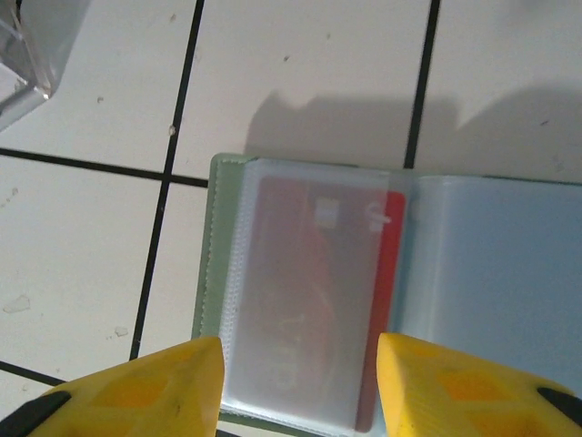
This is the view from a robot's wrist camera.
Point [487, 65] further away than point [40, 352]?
no
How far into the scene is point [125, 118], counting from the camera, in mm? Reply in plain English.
Somewhere near 163 millimetres.
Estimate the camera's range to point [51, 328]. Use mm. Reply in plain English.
165 millimetres.
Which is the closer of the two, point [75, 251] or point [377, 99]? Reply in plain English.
Going with point [377, 99].
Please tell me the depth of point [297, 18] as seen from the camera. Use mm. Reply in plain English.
I'd say 149 millimetres.
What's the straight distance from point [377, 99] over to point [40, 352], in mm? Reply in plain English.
~187 millimetres
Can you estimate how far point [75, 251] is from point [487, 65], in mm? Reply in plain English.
Around 190 millimetres.
